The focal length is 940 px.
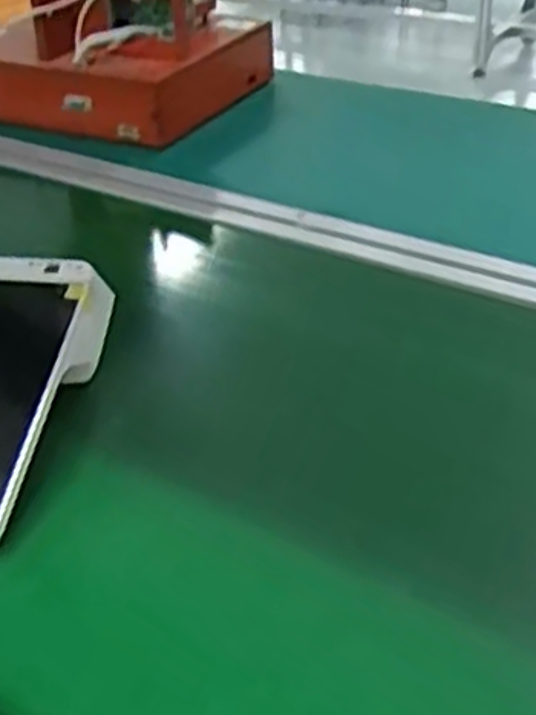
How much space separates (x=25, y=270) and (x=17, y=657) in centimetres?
23.4

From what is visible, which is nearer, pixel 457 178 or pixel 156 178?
pixel 156 178

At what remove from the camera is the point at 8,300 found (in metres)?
0.567

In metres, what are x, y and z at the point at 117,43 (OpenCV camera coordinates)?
(-0.142, -0.295, 0.869)

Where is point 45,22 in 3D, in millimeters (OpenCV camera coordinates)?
(-201, -302, 831)

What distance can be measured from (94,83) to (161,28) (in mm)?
81

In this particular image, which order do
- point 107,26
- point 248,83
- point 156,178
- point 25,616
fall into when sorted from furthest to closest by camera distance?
point 248,83 > point 107,26 > point 156,178 > point 25,616

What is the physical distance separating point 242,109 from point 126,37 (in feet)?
0.503

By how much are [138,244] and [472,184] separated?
349 millimetres

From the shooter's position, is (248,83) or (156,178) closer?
(156,178)

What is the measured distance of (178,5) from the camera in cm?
84.1

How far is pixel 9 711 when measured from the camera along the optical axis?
0.394 metres

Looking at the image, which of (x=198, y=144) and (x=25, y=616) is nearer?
(x=25, y=616)

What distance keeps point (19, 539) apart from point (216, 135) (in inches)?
20.69

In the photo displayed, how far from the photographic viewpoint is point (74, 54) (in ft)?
2.795

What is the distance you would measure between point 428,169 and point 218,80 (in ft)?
0.766

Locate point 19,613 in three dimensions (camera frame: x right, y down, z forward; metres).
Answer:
(-0.115, 0.118, 0.444)

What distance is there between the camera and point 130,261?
975 mm

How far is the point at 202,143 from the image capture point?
89.2 cm

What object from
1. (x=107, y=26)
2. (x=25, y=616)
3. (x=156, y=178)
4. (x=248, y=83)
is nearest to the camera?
(x=25, y=616)

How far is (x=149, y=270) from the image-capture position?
1.014m

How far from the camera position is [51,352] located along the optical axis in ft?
1.672

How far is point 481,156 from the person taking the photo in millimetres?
987
